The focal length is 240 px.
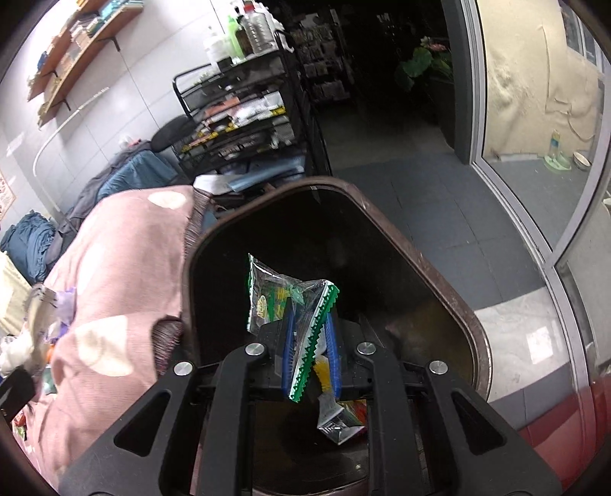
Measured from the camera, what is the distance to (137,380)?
0.113 meters

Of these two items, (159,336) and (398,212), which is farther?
(398,212)

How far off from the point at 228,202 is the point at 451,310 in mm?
605

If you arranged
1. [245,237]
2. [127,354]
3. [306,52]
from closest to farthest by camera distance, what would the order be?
1. [127,354]
2. [245,237]
3. [306,52]

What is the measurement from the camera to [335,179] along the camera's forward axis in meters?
0.260

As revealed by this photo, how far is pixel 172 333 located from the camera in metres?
0.155

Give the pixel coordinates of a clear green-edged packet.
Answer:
[281, 301]

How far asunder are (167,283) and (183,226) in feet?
0.371

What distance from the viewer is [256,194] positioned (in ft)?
2.090

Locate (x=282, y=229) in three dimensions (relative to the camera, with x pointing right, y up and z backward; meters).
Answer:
(-0.036, 0.023, -0.307)

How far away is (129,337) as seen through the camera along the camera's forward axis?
119mm

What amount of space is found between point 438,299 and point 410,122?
7.073ft

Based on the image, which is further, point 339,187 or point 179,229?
point 179,229

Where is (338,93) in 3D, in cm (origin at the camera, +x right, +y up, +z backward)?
(35.7, 194.2, -250.0)

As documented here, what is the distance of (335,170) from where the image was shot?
149.9cm

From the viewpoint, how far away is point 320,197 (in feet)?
0.908

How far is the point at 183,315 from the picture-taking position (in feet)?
0.633

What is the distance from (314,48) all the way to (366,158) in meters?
1.925
